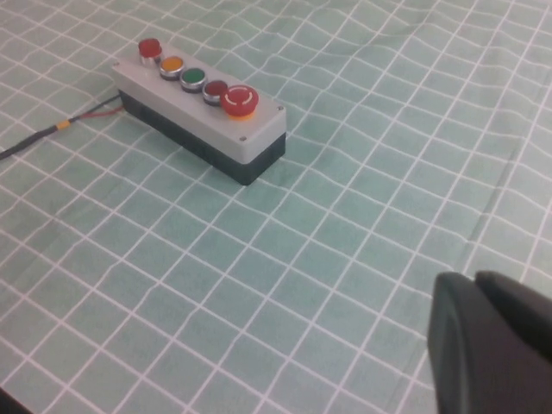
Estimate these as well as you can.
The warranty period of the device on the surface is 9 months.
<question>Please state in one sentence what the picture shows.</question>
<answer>The picture shows a push-button control box with a cable, lying on a pale green surface patterned with a grid.</answer>
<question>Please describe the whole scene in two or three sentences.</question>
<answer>A control box with a light grey top, a dark base and a row of red, orange and green buttons rests on a pale green surface with a grid of light lines. A dark cable extends from one end of the box towards the left edge of the view. Dark parts, probably belonging to the gripper, are visible at the lower right, with another dark shape at the lower left corner.</answer>
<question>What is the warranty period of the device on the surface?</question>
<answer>The warranty period of the device is 9 months.</answer>
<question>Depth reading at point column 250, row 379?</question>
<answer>0.435 m</answer>
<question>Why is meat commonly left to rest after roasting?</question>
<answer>Meat is rested so that it retains more of its juices when it is carved.</answer>
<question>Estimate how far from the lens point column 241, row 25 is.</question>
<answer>0.744 m</answer>
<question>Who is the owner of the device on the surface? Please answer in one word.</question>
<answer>Unknown.</answer>
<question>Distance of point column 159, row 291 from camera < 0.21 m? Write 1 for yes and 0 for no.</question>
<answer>0</answer>
